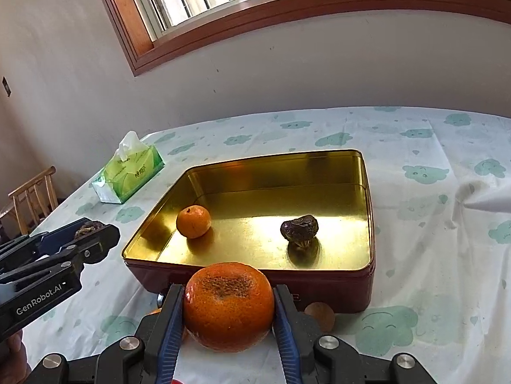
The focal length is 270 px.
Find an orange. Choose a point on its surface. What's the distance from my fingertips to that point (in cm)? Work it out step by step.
Where the fingertips would meet: at (231, 298), depth ≈ 12.9 cm
Orange: at (229, 298), depth ≈ 10.3 cm
Ahead = object depth - fingertip depth = 10.3 - 12.9 = -2.6 cm
Right of the fingertips ≈ -0.1 cm
Down from the fingertips ≈ -0.7 cm
Total distance = √(ahead² + right² + down²) = √((-2.6)² + (-0.1)² + (-0.7)²) = 2.7 cm
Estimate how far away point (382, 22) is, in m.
0.40
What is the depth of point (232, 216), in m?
0.34
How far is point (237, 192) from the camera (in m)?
0.37
